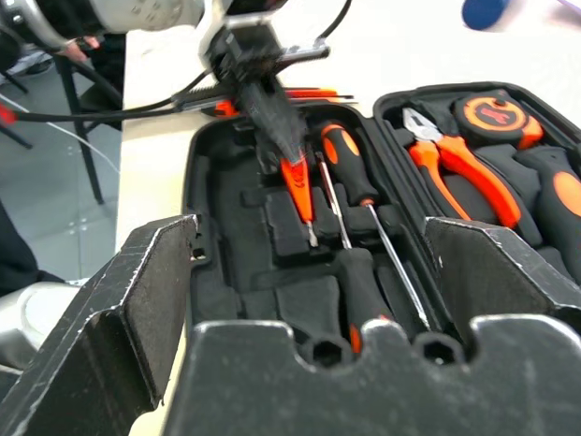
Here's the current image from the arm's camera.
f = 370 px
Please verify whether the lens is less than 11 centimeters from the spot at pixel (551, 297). Yes.
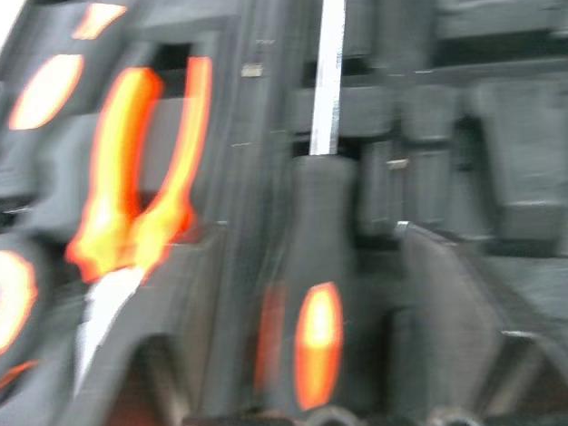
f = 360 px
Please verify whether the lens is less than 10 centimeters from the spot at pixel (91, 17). No.
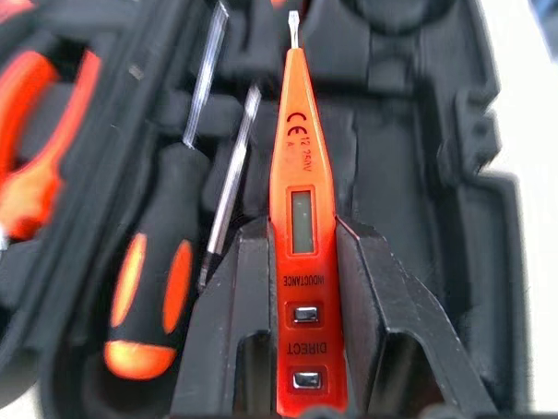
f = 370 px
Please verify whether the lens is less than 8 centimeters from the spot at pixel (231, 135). No.
